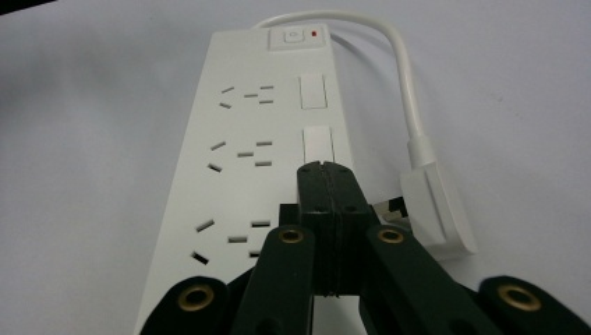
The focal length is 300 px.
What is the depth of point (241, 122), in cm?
16.0
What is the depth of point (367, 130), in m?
0.183
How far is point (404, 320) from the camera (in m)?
0.053
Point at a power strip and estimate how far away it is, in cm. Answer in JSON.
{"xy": [265, 127], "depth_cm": 15.6}
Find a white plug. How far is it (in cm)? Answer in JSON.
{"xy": [439, 225], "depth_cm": 10.9}
